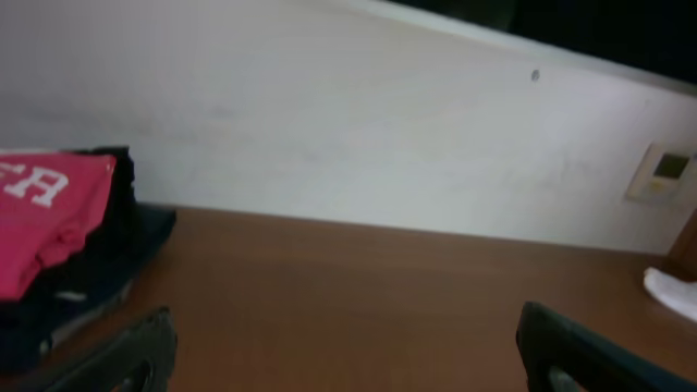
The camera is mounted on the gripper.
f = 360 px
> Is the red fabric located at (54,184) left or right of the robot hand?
Left
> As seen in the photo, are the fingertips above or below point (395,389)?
Above
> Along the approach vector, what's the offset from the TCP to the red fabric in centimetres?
About 26.2 cm
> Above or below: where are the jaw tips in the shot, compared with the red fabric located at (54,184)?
Below
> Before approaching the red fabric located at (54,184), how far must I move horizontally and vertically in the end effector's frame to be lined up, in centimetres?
Left by 30.7 cm; down by 7.6 cm
